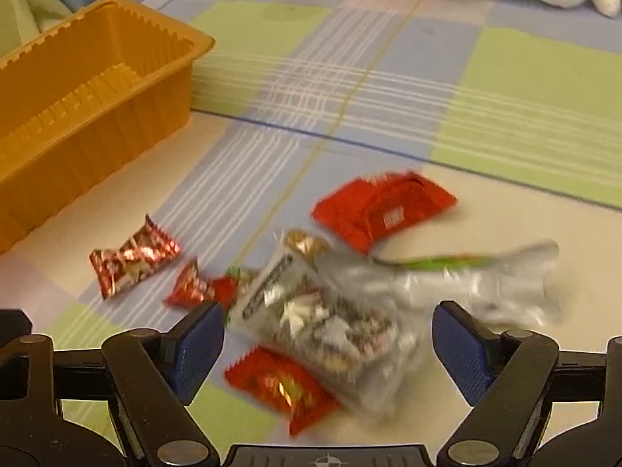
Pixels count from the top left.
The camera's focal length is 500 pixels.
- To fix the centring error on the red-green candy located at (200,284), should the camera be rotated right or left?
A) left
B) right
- A
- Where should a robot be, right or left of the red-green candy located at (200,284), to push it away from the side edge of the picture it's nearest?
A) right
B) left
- B
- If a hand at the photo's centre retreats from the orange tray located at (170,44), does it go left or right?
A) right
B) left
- A
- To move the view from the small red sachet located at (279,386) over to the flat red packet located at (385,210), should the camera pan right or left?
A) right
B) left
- A
